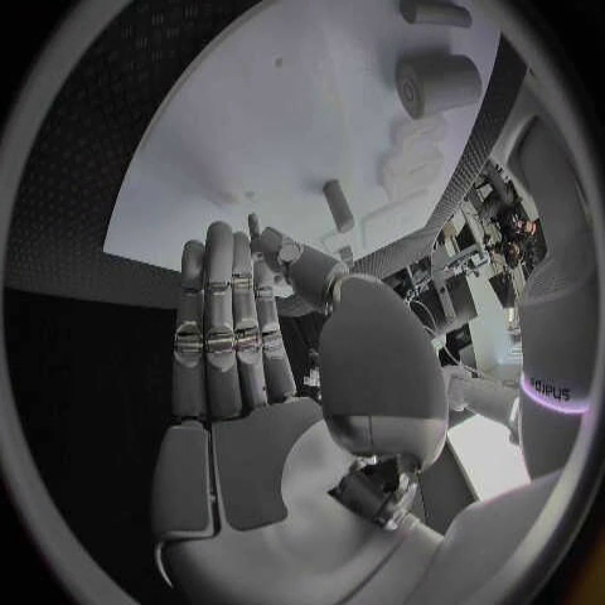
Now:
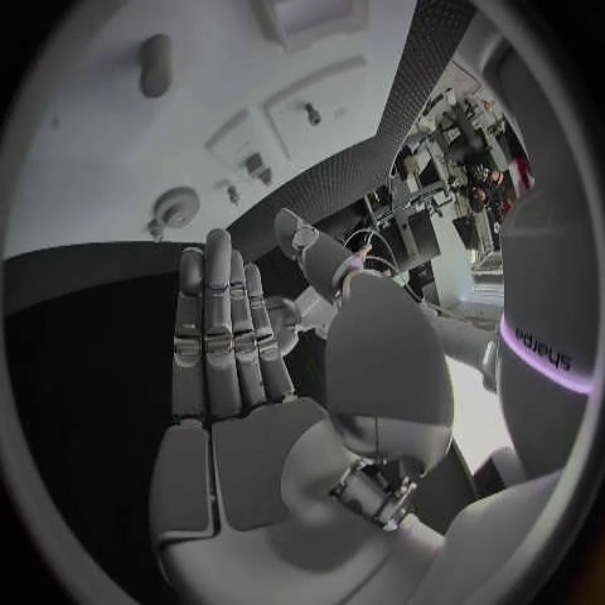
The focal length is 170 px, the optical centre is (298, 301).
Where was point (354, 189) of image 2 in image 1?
[402, 262]
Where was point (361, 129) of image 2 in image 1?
[415, 223]
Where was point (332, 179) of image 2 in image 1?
[387, 256]
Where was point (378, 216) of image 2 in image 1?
[417, 280]
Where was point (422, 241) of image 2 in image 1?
[460, 303]
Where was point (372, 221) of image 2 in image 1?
[412, 285]
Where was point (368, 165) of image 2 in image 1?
[415, 244]
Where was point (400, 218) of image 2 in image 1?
[438, 282]
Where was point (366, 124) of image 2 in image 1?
[419, 220]
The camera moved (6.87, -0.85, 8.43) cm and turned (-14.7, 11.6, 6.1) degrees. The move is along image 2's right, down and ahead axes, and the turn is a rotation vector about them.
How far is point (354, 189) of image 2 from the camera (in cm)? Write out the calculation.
In image 1: (402, 262)
Lens distortion: too large to triangulate
Depth by eye ~ 50.0 cm
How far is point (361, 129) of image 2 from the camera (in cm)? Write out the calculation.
In image 1: (415, 223)
Lens distortion: too large to triangulate
Depth by eye ~ 21.1 cm
